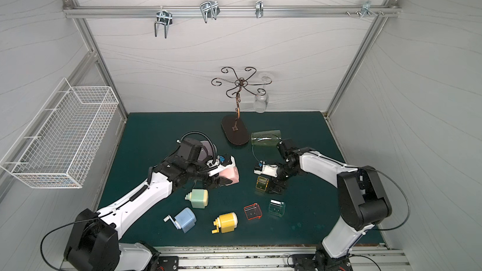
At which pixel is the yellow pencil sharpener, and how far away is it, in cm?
(225, 222), 77.4 cm
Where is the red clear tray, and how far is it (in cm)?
(253, 211), 87.9 cm
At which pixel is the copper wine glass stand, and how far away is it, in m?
(235, 127), 1.142 m
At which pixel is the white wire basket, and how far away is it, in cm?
(61, 145), 69.9 cm
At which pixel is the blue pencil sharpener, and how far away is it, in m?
(186, 219), 0.784 m
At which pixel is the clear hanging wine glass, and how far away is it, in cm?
(261, 100), 100.6 cm
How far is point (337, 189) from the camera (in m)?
0.522
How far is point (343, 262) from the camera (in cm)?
69.3
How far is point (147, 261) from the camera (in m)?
0.629
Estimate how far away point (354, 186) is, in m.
0.495
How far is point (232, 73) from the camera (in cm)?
96.8
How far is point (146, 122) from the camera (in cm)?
121.3
